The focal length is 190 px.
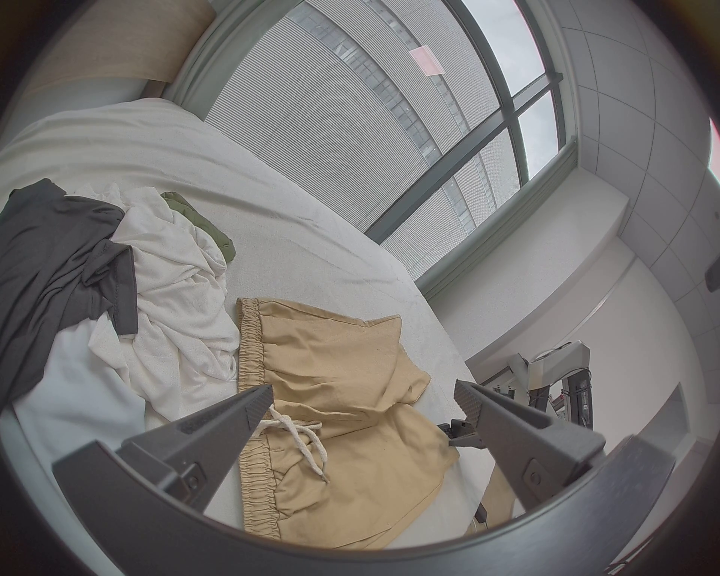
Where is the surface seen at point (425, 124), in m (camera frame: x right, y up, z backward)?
(0.445, 1.098, -1.020)

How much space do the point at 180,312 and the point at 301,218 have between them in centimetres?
55.4

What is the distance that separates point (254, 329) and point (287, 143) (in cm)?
111.3

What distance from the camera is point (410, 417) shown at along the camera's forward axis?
1.069ft

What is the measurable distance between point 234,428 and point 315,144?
126.7 centimetres

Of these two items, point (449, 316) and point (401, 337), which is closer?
point (401, 337)

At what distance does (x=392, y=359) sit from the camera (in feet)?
1.165

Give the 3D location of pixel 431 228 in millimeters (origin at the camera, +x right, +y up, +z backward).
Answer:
(631, 513, -1583)

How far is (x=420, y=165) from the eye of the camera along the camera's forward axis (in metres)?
1.249

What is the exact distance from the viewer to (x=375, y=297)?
662mm

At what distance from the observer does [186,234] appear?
7.55 inches

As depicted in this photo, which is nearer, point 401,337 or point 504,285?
point 401,337

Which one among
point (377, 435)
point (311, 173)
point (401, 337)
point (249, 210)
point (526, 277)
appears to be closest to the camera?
point (377, 435)

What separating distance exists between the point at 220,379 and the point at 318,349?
0.502 ft

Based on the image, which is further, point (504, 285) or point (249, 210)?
point (504, 285)

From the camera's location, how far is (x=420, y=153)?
117.6 cm

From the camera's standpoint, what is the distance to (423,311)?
1064 millimetres

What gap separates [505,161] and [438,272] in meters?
1.241

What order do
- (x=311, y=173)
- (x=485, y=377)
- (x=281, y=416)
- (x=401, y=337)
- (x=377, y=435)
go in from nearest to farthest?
(x=281, y=416), (x=377, y=435), (x=401, y=337), (x=311, y=173), (x=485, y=377)

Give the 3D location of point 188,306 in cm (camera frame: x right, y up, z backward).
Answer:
(-17.5, -1.9, -16.0)

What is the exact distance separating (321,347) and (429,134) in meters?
1.502

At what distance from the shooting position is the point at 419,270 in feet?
6.293

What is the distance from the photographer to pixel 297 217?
605 millimetres
